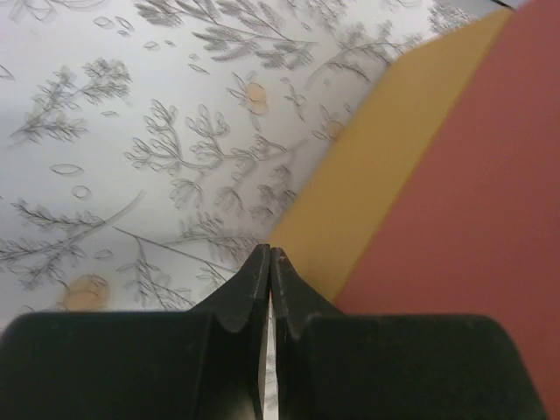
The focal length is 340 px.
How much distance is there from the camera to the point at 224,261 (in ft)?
0.62

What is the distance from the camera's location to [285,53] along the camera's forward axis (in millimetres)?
197

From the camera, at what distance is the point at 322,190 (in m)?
0.19

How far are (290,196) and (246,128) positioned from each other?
0.05 meters

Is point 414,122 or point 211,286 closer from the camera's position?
point 414,122

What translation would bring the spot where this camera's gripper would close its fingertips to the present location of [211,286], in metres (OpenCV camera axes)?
(-0.032, 0.022, 0.036)

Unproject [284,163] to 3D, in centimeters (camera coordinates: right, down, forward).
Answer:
(0.7, -2.9, 20.2)

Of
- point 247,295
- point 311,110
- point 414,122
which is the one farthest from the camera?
point 311,110

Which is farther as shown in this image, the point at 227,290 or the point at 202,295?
the point at 202,295

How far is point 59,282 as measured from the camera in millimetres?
151

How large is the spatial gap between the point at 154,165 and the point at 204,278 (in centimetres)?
6.4

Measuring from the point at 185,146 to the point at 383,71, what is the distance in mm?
149

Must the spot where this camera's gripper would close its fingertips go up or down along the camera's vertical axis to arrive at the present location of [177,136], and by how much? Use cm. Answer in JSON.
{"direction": "up", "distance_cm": 5.6}

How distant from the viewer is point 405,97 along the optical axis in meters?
0.19

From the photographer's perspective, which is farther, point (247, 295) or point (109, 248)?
point (109, 248)

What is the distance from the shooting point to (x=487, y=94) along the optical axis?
0.467ft

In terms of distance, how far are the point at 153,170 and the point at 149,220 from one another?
0.080 ft

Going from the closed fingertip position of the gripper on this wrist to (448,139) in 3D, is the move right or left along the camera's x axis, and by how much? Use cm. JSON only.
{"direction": "right", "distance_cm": 7.4}

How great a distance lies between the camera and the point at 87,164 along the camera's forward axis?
153 millimetres

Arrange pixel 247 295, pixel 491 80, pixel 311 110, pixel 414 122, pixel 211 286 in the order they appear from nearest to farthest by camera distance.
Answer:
pixel 247 295
pixel 491 80
pixel 414 122
pixel 211 286
pixel 311 110

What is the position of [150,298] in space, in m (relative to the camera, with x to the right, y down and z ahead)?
(-0.061, 0.043, 0.170)

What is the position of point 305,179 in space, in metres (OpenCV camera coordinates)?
(0.020, -0.020, 0.209)

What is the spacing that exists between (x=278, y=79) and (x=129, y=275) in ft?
0.43

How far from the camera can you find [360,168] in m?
0.17

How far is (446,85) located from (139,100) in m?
0.15

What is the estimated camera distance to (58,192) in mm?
149

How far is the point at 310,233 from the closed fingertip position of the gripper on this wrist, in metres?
0.03
